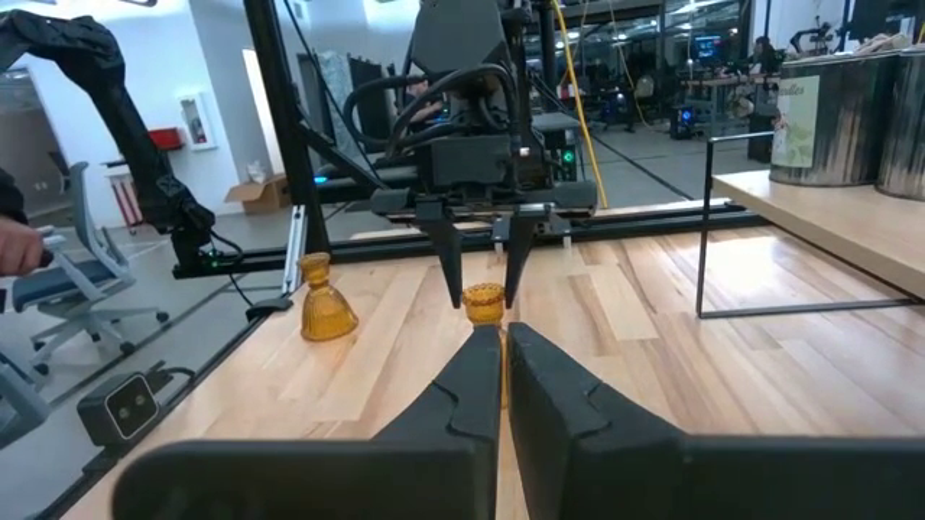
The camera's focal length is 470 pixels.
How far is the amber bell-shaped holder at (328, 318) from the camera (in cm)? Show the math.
Physical size ≈ 9.7 cm
Opposite edges: (328, 254), (329, 338)
Size in pixels = √((329 − 328)² + (338 − 254)²) = 84 px
Distance from the camera = focal length × physical size ÷ size in pixels = 470 × 9.7 ÷ 84 = 54.3 cm
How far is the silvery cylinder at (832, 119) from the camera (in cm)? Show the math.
Physical size ≈ 9.0 cm
Opposite edges: (825, 185), (839, 57)
Size in pixels = √((839 − 825)² + (185 − 57)²) = 129 px
Distance from the camera = focal length × physical size ÷ size in pixels = 470 × 9.0 ÷ 129 = 32.8 cm
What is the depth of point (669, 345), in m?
0.438
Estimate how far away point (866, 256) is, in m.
0.242
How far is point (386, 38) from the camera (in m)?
5.080
